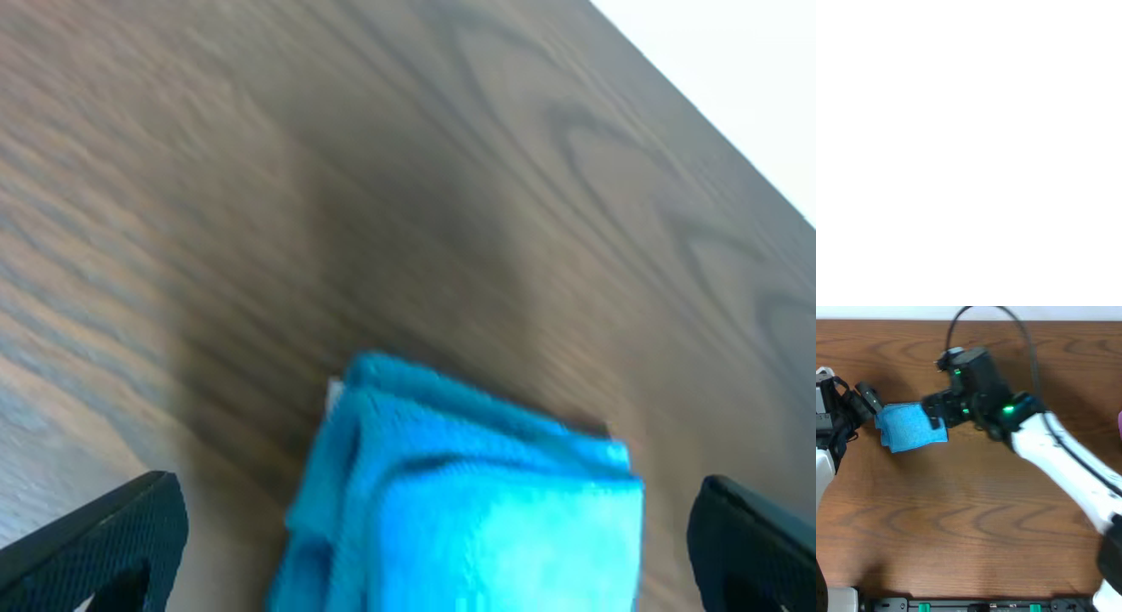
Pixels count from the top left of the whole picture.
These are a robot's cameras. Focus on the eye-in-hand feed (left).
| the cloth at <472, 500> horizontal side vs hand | right |
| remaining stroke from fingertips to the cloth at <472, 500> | 72mm |
